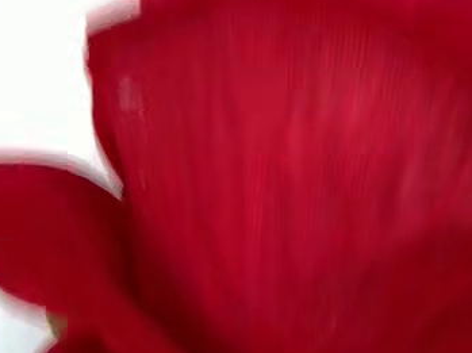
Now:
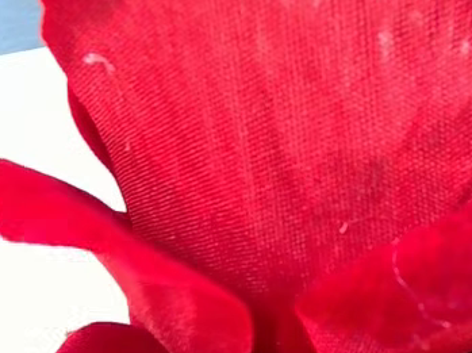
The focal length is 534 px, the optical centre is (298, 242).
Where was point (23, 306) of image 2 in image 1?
out of view
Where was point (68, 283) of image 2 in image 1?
out of view
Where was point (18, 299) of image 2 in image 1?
out of view
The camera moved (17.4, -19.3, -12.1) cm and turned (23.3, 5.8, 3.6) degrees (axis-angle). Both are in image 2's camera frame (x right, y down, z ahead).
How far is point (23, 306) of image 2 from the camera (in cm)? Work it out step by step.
Match in image 1: out of view, so can't triangulate
Depth by eye ≈ 28.8 cm
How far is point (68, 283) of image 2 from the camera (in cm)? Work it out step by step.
Match in image 1: out of view, so can't triangulate
Depth by eye ≈ 29.6 cm
